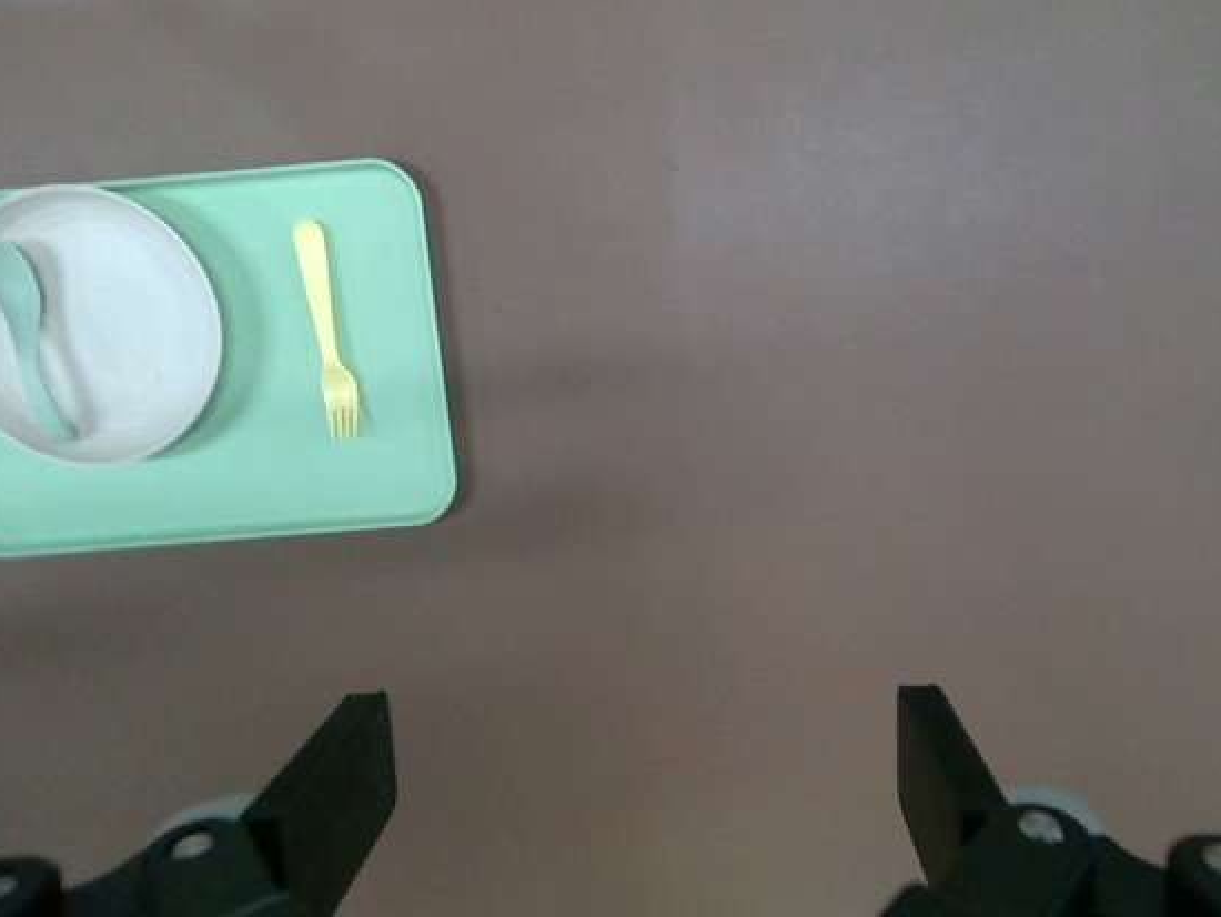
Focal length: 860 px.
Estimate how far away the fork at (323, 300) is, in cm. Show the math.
Actual size ≈ 15.9 cm
Opposite edges: (308, 220), (349, 438)
Apparent size = sqrt((349 - 308)^2 + (438 - 220)^2) = 222 px
Distance = focal length * actual size / apparent size = 860 * 15.9 / 222 = 61.6 cm
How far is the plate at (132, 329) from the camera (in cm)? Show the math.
Actual size ≈ 19.2 cm
Opposite edges: (104, 192), (104, 460)
Apparent size = 460 - 192 = 268 px
Distance = focal length * actual size / apparent size = 860 * 19.2 / 268 = 61.6 cm
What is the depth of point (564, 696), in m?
0.66
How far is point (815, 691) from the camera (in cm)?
65.8
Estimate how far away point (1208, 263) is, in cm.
60.9
